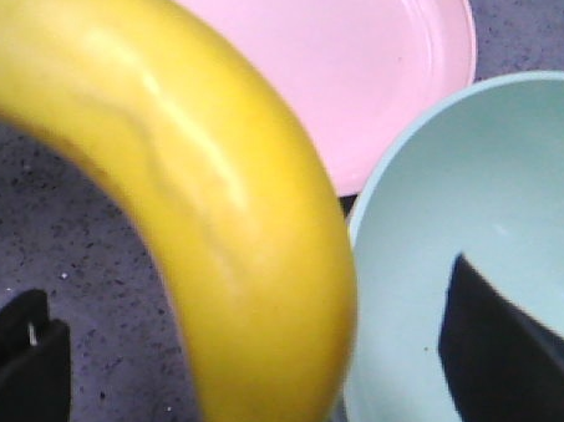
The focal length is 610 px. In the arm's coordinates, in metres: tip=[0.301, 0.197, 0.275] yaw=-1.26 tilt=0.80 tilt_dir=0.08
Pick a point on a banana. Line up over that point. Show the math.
Banana: at (157, 151)
Going straight down, the gripper lands at: (254, 330)
Error right in the image ≈ -0.022 m
Error up in the image ≈ 0.026 m
Image right, in the arm's axes = (cos(yaw), sin(yaw)) = (cos(-1.26), sin(-1.26)) = (0.306, -0.952)
Image up, in the arm's axes = (-sin(yaw), cos(yaw)) = (0.952, 0.306)
Move = error right · image right + error up · image up = -0.022 · (0.306, -0.952) + 0.026 · (0.952, 0.306) = (0.018, 0.029) m
Target = tip + move = (0.301, 0.197) + (0.018, 0.029) = (0.319, 0.226) m
Length of the move = √(0.018² + 0.029²) = 0.034 m
Lined up before the move (within 0.02 m)? 0.034 ≥ 0.02, so no
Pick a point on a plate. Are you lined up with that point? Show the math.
Plate: at (316, 16)
Going straight down, the gripper lands at: (254, 330)
Error right in the image ≈ 0.074 m
Error up in the image ≈ 0.190 m
Image right, in the arm's axes = (cos(yaw), sin(yaw)) = (cos(-1.26), sin(-1.26)) = (0.306, -0.952)
Image up, in the arm's axes = (-sin(yaw), cos(yaw)) = (0.952, 0.306)
Move = error right · image right + error up · image up = 0.074 · (0.306, -0.952) + 0.190 · (0.952, 0.306) = (0.204, -0.012) m
Target = tip + move = (0.301, 0.197) + (0.204, -0.012) = (0.505, 0.185) m
Length of the move = √(0.204² + (-0.012)²) = 0.204 m
Lined up (within 0.02 m)? 0.204 ≥ 0.02, so no
